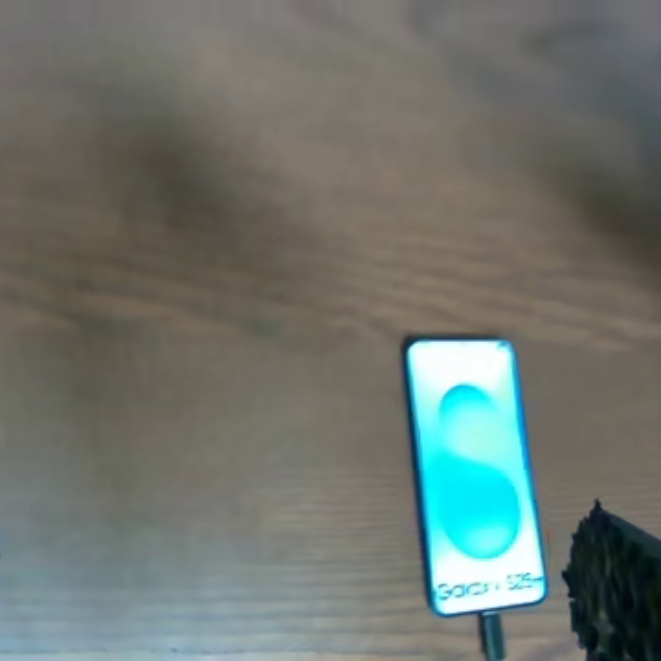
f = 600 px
In the real world, how long is the phone?
Answer: 6.3 inches.
